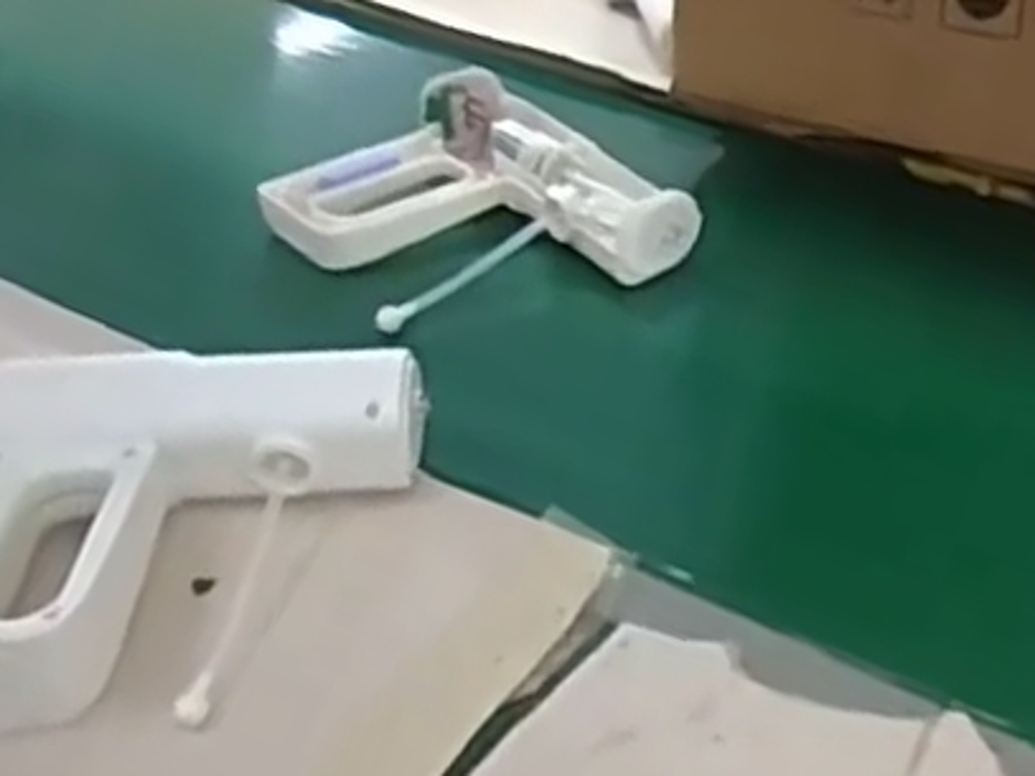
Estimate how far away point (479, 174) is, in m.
0.938
